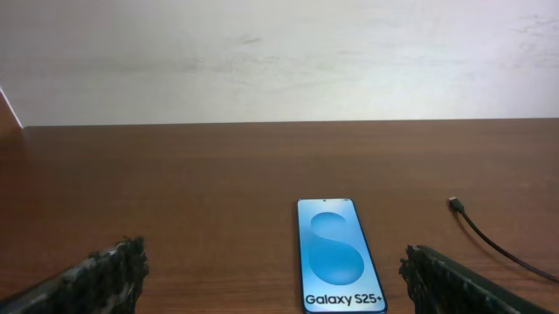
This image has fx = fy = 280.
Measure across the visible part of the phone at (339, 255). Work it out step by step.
Physical span ≈ 7.5 cm
Opposite edges: (300, 258), (369, 254)
Span in the image = sqrt((369 - 300)^2 + (258 - 254)^2) = 69 px
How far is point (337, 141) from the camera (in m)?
0.547
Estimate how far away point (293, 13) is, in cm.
52.6
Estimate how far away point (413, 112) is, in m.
0.622
